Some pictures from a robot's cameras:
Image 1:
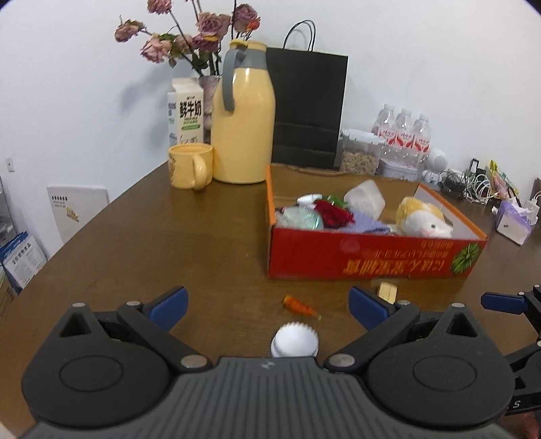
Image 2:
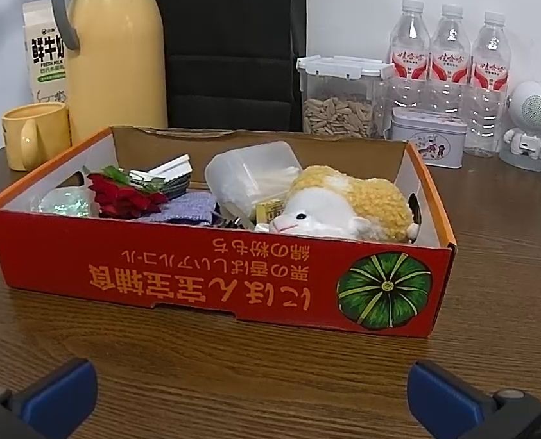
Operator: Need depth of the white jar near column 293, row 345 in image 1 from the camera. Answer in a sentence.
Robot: From the lens, the white jar near column 293, row 345 in image 1 is about 0.194 m away.
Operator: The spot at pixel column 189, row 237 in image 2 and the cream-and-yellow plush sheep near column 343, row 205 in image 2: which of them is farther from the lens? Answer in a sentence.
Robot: Of the spot at pixel column 189, row 237 in image 2 and the cream-and-yellow plush sheep near column 343, row 205 in image 2, the one with the larger depth is the cream-and-yellow plush sheep near column 343, row 205 in image 2.
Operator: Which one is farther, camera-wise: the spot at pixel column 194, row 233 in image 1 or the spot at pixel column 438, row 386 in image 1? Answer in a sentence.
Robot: In terms of distance to the camera, between the spot at pixel column 194, row 233 in image 1 and the spot at pixel column 438, row 386 in image 1 the larger belongs to the spot at pixel column 194, row 233 in image 1.
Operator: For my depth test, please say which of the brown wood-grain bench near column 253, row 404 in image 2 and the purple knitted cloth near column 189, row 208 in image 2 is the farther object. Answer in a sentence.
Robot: From the camera's viewpoint, the farther of the brown wood-grain bench near column 253, row 404 in image 2 and the purple knitted cloth near column 189, row 208 in image 2 is the purple knitted cloth.
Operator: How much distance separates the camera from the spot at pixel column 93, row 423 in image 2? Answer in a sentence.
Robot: The z-distance from the camera to the spot at pixel column 93, row 423 in image 2 is 0.230 m.
